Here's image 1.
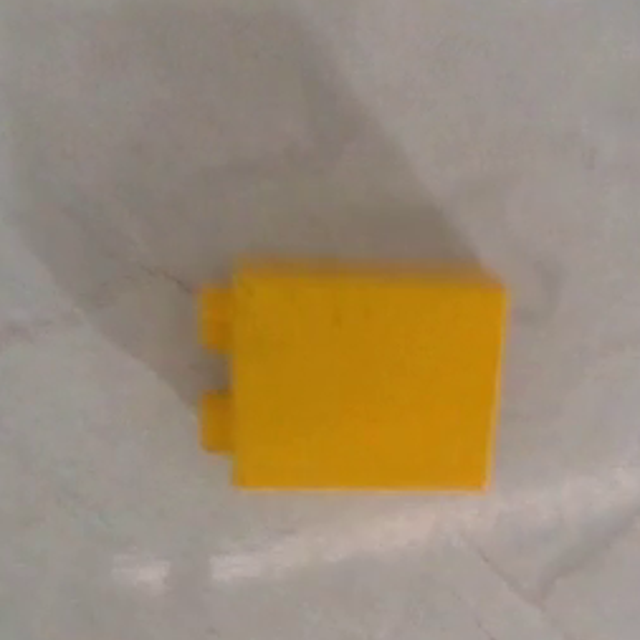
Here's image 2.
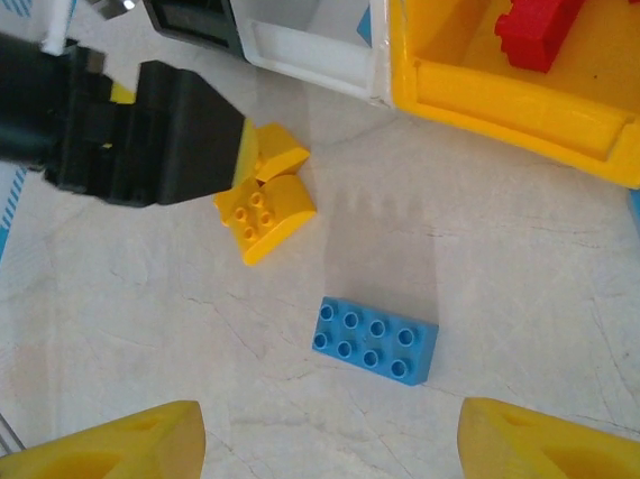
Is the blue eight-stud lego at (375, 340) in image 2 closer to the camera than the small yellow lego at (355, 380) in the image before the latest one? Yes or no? no
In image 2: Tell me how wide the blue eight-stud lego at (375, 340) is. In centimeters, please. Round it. 3
